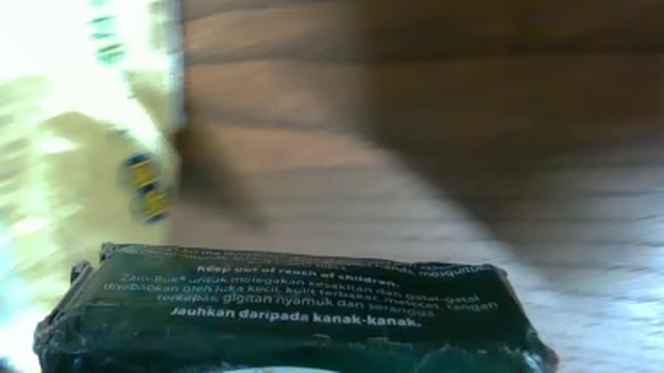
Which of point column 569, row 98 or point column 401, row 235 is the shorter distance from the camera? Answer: point column 569, row 98
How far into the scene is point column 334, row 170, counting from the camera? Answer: roughly 0.141 m
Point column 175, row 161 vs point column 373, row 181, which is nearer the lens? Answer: point column 373, row 181
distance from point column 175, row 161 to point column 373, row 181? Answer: roughly 0.064 m
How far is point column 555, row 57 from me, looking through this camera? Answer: roughly 0.100 m
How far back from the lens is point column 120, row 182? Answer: roughly 0.151 m
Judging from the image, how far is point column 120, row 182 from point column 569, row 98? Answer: roughly 0.109 m
